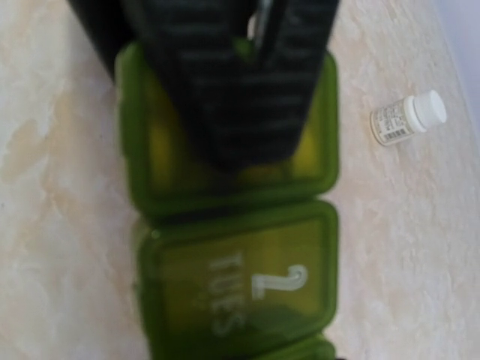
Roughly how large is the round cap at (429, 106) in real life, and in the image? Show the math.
Real size: about 2.7 cm
Opposite edges: (425, 93), (436, 125)
Size in the image = sqrt((436 - 425)^2 + (125 - 93)^2) = 34 px
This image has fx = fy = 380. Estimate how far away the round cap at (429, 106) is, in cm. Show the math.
Depth = focal length * real size / size in the image = 380 * 2.7 / 34 = 30.2 cm
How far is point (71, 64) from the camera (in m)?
0.170
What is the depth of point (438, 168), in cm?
40.0
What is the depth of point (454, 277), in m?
0.372
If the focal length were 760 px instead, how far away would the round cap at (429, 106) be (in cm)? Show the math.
Depth = focal length * real size / size in the image = 760 * 2.7 / 34 = 60.4 cm
